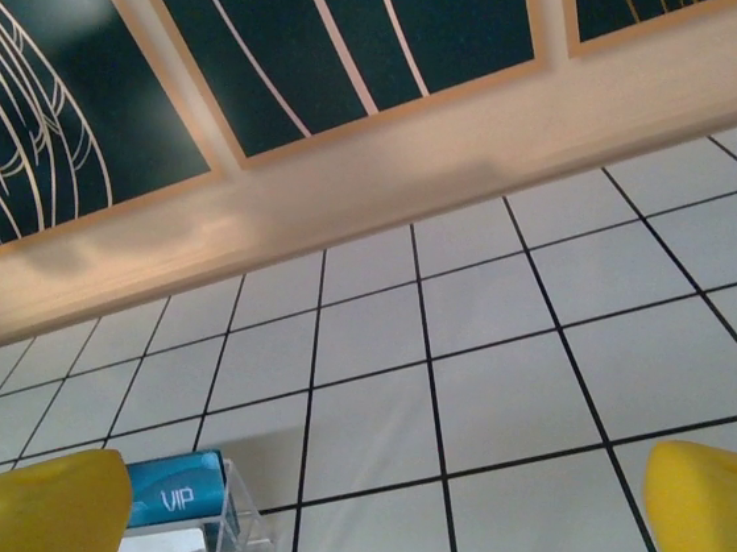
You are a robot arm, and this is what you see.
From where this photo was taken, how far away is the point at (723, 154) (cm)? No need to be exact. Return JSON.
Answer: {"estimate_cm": 47}
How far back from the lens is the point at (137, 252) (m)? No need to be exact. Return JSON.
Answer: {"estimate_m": 0.62}
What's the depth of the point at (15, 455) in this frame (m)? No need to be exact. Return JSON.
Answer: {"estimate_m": 0.49}
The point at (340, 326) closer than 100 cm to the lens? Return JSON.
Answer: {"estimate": true}
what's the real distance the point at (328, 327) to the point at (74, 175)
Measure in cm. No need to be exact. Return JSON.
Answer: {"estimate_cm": 34}
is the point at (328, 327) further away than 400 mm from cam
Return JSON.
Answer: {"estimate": true}
